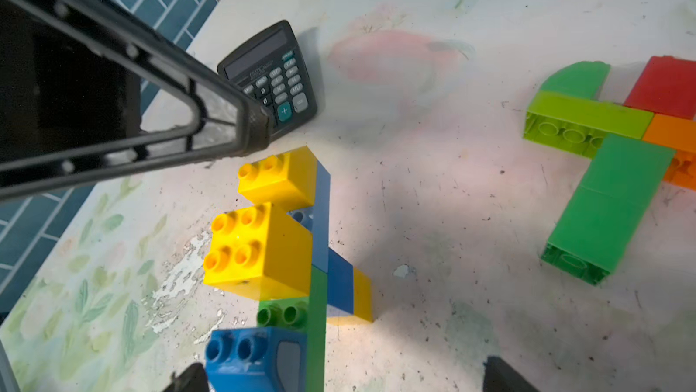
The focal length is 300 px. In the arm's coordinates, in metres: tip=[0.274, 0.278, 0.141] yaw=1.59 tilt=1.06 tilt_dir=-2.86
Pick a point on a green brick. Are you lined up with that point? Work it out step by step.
Green brick: at (579, 80)
Where the gripper would land if lowered vertically: (423, 383)
Gap right in the image ≈ 0.139 m
Gap up in the image ≈ 0.169 m
Image right, in the arm's axes = (cos(yaw), sin(yaw)) = (cos(1.59), sin(1.59)) = (-0.019, 1.000)
Image up, in the arm's axes = (-sin(yaw), cos(yaw)) = (-1.000, -0.019)
Move = gap right × image right + gap up × image up = 0.139 × (-0.019, 1.000) + 0.169 × (-1.000, -0.019) = (-0.172, 0.136) m
New position = tip + move = (0.274, 0.278) + (-0.172, 0.136) = (0.102, 0.414) m
Length of the move = √((-0.172)² + 0.136²) = 0.219 m
Lined up (within 0.02 m)? 0.219 ≥ 0.02, so no
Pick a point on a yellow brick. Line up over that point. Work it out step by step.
Yellow brick: at (256, 264)
Where the gripper would land if lowered vertically: (423, 383)
Gap right in the image ≈ -0.033 m
Gap up in the image ≈ 0.036 m
Image right, in the arm's axes = (cos(yaw), sin(yaw)) = (cos(1.59), sin(1.59)) = (-0.019, 1.000)
Image up, in the arm's axes = (-sin(yaw), cos(yaw)) = (-1.000, -0.019)
Move = gap right × image right + gap up × image up = -0.033 × (-0.019, 1.000) + 0.036 × (-1.000, -0.019) = (-0.035, -0.034) m
New position = tip + move = (0.274, 0.278) + (-0.035, -0.034) = (0.239, 0.244) m
Length of the move = √((-0.035)² + (-0.034)²) = 0.049 m
Lined up before the move (within 0.02 m)? 0.049 ≥ 0.02, so no
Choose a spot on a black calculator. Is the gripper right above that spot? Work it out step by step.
Black calculator: at (265, 67)
Where the gripper would land if lowered vertically: (423, 383)
Gap right in the image ≈ -0.152 m
Gap up in the image ≈ 0.343 m
Image right, in the arm's axes = (cos(yaw), sin(yaw)) = (cos(1.59), sin(1.59)) = (-0.019, 1.000)
Image up, in the arm's axes = (-sin(yaw), cos(yaw)) = (-1.000, -0.019)
Move = gap right × image right + gap up × image up = -0.152 × (-0.019, 1.000) + 0.343 × (-1.000, -0.019) = (-0.340, -0.159) m
New position = tip + move = (0.274, 0.278) + (-0.340, -0.159) = (-0.066, 0.119) m
Length of the move = √((-0.340)² + (-0.159)²) = 0.375 m
Lined up (within 0.02 m)? 0.375 ≥ 0.02, so no
